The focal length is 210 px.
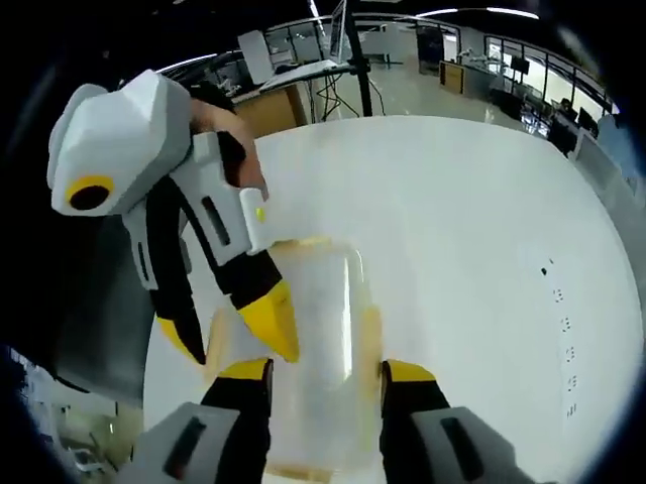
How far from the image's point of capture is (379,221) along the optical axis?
26.8 centimetres

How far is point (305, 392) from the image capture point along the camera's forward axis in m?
0.174

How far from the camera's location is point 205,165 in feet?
0.270

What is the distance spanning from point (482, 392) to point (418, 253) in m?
0.176

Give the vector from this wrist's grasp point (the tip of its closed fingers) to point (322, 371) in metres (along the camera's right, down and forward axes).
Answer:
(-0.013, 0.053, 0.056)

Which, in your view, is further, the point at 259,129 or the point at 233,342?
the point at 259,129

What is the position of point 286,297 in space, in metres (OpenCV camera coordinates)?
(-0.021, 0.022, 0.114)

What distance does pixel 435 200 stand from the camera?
10.73 inches

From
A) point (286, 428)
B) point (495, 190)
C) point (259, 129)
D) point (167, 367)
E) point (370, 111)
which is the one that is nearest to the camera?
point (286, 428)

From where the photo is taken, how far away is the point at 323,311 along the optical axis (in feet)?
0.714

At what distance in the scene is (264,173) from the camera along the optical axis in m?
0.389

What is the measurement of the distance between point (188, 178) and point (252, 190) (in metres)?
0.035

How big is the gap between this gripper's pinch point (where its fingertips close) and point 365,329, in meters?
0.078

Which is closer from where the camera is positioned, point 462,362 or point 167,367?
point 462,362

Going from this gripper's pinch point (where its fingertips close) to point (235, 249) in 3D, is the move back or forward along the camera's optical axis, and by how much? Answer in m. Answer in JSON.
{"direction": "back", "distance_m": 0.034}

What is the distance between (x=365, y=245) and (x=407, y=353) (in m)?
0.133

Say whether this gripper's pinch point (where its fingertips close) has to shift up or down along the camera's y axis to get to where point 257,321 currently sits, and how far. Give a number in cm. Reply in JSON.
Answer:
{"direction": "up", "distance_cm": 2.3}

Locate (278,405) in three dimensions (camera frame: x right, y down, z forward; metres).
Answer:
(-0.046, 0.145, 0.169)

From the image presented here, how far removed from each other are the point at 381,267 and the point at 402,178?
0.170 m

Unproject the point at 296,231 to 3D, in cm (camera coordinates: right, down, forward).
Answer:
(-3.8, -3.7, 28.4)

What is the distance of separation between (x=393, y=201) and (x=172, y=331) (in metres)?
0.296

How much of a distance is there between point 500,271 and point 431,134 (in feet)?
1.184

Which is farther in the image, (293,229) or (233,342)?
(293,229)

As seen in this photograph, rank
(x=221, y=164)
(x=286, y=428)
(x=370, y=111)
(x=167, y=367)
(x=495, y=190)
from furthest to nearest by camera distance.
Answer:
(x=370, y=111) → (x=495, y=190) → (x=167, y=367) → (x=286, y=428) → (x=221, y=164)

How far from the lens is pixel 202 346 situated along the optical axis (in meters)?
0.128

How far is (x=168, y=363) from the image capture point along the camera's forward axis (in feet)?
0.677

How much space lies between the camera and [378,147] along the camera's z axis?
374 mm
